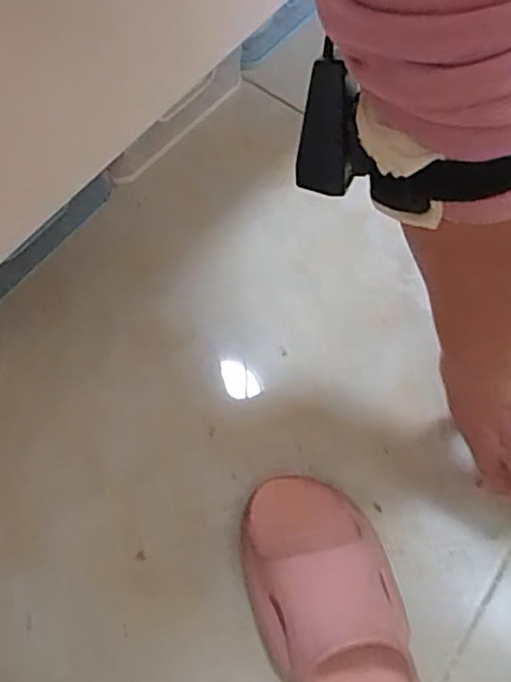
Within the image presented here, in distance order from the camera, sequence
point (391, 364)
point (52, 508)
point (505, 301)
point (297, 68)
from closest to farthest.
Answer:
point (505, 301) → point (52, 508) → point (391, 364) → point (297, 68)

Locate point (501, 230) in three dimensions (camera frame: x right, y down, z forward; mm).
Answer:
(118, -54, 301)

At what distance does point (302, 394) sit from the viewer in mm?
579

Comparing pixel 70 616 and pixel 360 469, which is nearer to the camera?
pixel 70 616

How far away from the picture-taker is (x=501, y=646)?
1.718ft

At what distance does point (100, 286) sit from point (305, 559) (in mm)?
313

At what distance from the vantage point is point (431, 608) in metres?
0.521

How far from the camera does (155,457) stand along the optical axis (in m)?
0.545

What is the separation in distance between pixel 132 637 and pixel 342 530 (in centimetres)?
18.4

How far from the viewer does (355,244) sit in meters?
0.623

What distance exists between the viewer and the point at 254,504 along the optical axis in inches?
20.23

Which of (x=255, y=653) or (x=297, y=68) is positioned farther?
(x=297, y=68)

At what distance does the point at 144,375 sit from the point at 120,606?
0.191 metres

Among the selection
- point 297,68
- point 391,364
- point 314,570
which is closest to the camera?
point 314,570

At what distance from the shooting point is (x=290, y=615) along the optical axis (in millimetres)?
455

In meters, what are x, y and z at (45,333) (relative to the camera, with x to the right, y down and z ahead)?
(-0.200, -0.008, 0.571)

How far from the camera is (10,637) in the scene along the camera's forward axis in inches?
19.27

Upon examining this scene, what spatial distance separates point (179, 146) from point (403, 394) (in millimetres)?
348

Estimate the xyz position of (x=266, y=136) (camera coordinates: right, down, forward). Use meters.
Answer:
(0.012, -0.229, 0.667)

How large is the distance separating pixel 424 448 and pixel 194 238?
0.297 meters

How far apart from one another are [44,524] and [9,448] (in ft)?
0.238

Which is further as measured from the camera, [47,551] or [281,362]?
[281,362]

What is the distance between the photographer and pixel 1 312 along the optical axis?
564mm
